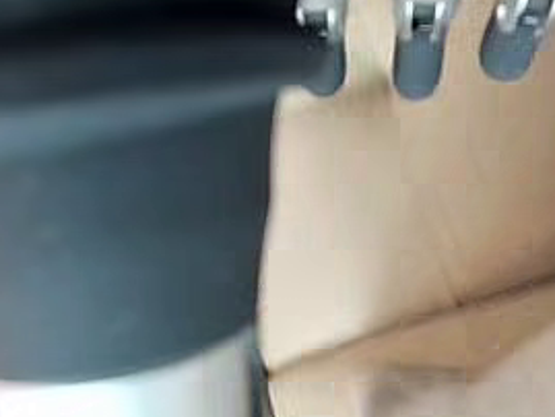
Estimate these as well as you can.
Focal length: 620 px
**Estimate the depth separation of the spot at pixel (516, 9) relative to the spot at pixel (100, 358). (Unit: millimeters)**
93 millimetres

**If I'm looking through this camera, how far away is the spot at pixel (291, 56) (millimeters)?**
64 millimetres

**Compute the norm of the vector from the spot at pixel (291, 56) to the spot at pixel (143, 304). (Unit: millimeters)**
29 millimetres

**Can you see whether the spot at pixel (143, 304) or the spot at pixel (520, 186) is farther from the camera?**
The spot at pixel (520, 186)

